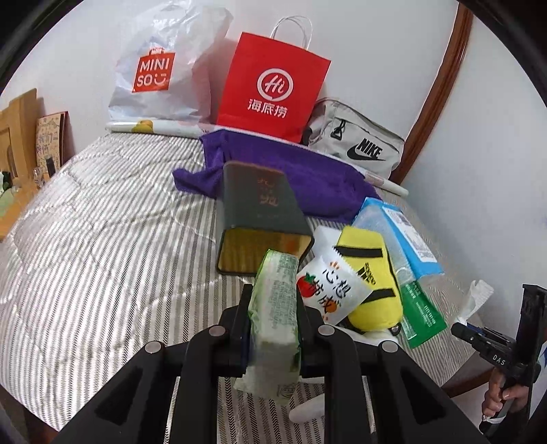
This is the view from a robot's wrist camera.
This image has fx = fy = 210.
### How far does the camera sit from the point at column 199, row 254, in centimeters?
20.2

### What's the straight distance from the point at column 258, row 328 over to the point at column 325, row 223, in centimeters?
26.5

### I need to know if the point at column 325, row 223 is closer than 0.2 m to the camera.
No.

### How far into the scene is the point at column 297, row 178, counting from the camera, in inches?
15.4

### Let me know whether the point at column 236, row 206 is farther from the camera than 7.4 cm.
Yes.

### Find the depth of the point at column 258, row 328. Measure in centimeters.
8.0

